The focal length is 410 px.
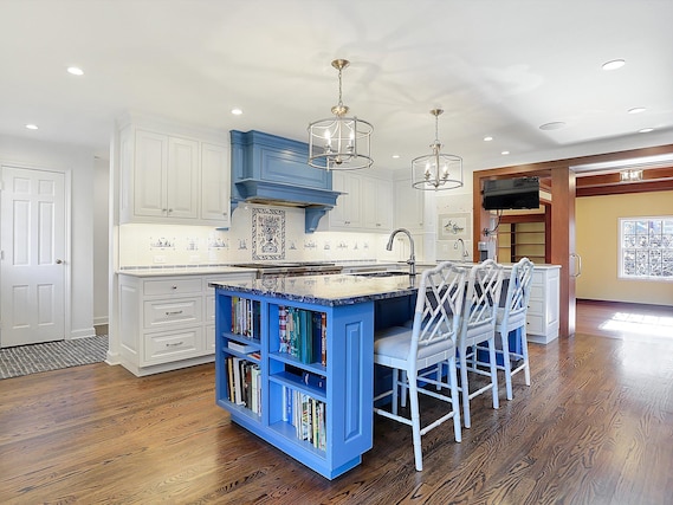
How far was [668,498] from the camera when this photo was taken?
5.94ft

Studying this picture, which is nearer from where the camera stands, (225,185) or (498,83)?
(498,83)

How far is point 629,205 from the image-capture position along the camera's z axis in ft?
25.9

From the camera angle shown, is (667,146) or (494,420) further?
(667,146)

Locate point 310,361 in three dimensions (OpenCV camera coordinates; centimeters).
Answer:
(-13, 54, 202)

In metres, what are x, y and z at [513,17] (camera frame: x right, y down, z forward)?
(1.00, -1.32, 2.30)

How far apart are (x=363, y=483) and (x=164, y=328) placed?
7.83ft

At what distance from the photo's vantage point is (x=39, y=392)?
10.0 ft

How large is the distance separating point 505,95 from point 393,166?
2983 mm

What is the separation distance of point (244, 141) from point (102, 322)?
3395 mm

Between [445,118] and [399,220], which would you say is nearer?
[445,118]

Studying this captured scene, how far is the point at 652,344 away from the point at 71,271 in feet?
22.7

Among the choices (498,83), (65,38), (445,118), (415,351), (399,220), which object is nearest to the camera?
(415,351)

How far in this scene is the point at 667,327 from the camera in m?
5.80

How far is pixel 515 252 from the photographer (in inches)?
374

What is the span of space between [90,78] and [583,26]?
335 cm

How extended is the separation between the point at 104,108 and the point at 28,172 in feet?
5.87

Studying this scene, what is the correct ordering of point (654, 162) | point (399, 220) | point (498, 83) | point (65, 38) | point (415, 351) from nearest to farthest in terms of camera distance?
point (415, 351) → point (65, 38) → point (498, 83) → point (654, 162) → point (399, 220)

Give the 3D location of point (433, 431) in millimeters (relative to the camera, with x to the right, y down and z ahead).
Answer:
(582, 1074, 2451)

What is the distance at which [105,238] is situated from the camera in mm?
5733

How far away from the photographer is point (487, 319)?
2.72 meters

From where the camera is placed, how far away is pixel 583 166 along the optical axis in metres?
5.17

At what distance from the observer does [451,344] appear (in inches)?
90.6
